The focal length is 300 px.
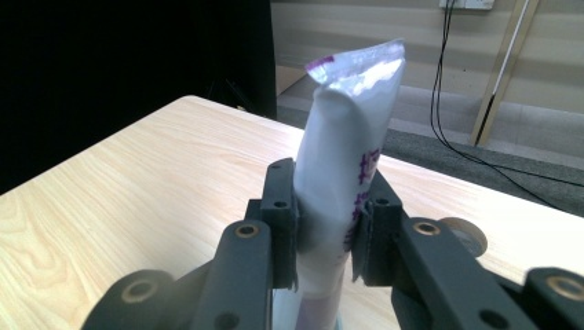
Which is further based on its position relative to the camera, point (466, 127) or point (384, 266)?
point (466, 127)

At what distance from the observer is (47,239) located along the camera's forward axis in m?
0.363

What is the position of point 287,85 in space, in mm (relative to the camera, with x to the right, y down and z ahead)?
(-29, -529, 2009)

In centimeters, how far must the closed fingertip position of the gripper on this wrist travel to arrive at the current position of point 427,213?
25.8

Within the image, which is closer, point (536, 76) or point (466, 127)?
point (536, 76)

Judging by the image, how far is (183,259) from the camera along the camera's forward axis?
0.317 metres

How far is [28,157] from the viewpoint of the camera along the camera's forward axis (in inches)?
40.21

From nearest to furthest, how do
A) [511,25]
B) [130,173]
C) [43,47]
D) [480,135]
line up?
1. [130,173]
2. [43,47]
3. [511,25]
4. [480,135]

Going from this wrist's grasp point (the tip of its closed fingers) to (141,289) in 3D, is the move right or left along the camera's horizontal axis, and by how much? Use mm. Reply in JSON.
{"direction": "left", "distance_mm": 38}

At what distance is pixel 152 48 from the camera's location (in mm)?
1255

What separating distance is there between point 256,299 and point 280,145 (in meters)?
0.410

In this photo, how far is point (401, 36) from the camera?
1291mm

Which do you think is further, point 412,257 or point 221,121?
point 221,121

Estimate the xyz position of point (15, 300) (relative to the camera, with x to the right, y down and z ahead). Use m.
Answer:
(-0.280, 0.138, 0.303)

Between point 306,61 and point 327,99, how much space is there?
167.5cm

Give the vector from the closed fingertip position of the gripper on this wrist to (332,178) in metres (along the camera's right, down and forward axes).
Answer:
(0.002, -0.003, -0.036)

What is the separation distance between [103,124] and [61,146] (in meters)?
0.166

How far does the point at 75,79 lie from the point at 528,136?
186.5 centimetres

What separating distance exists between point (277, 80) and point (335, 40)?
1.836 ft

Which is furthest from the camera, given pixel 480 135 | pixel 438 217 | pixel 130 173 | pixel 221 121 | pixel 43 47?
pixel 480 135

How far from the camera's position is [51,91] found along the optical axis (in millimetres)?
1017

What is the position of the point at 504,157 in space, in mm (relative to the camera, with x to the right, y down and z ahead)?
(968, -33, 1348)

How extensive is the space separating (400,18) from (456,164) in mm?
686

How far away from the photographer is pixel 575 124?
3.958 feet

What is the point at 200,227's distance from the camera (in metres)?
0.348

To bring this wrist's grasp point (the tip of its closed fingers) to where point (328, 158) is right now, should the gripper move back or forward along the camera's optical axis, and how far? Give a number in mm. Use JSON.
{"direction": "back", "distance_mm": 37}

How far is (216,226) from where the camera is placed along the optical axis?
1.141 feet
